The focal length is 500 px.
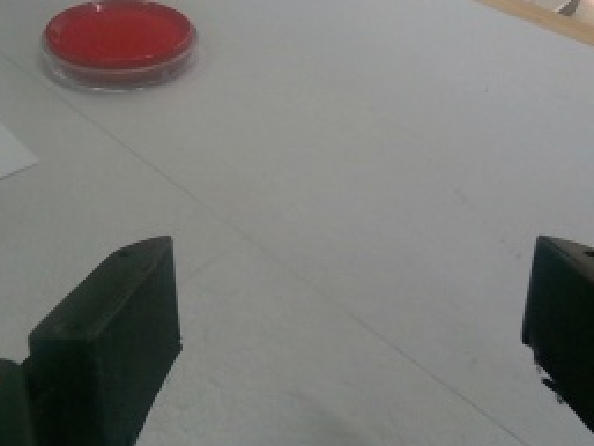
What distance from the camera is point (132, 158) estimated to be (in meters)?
0.222

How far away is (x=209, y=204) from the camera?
20.4 centimetres

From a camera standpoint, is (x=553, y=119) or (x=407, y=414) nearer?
(x=407, y=414)

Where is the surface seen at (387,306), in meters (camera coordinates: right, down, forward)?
(0.032, 0.029, 0.175)

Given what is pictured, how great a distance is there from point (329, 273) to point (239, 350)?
0.045 m

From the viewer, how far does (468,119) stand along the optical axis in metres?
0.265

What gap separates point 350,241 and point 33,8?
0.852 ft

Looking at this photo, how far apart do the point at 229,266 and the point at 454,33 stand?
0.247 metres

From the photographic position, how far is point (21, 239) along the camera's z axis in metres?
0.184

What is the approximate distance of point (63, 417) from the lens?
0.064 m

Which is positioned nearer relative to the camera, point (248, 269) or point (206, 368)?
point (206, 368)

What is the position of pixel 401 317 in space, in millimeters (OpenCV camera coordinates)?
(36, 33, 172)

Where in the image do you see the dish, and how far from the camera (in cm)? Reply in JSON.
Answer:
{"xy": [119, 40], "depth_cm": 27.0}

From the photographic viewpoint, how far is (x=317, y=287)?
0.179 metres

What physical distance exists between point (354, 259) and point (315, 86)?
125 mm

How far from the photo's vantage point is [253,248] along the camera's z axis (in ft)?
0.621

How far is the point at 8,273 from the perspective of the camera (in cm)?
17.3

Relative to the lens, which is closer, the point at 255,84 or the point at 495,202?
the point at 495,202
